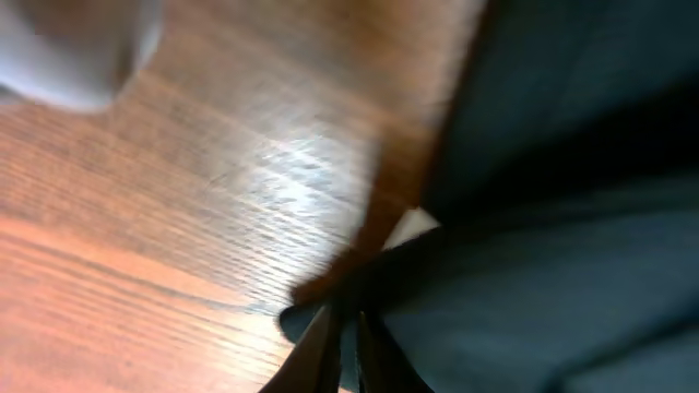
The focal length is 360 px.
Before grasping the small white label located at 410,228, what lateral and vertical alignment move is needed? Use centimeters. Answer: right by 1.7 cm, up by 2.2 cm
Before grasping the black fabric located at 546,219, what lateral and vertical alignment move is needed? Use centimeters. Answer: right by 4.8 cm, up by 3.0 cm
